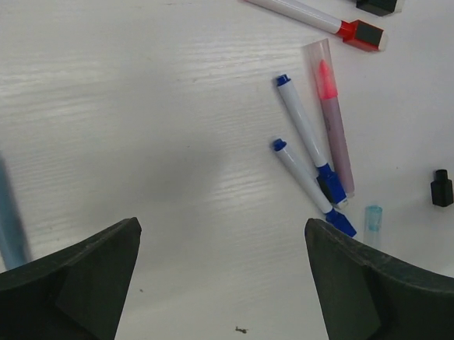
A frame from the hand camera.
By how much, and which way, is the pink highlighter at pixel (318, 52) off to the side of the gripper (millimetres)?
63 mm right
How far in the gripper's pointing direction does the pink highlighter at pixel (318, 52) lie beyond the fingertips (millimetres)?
~121 mm
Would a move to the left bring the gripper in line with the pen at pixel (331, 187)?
nope
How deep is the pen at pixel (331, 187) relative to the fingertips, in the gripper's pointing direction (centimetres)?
~6.6 cm
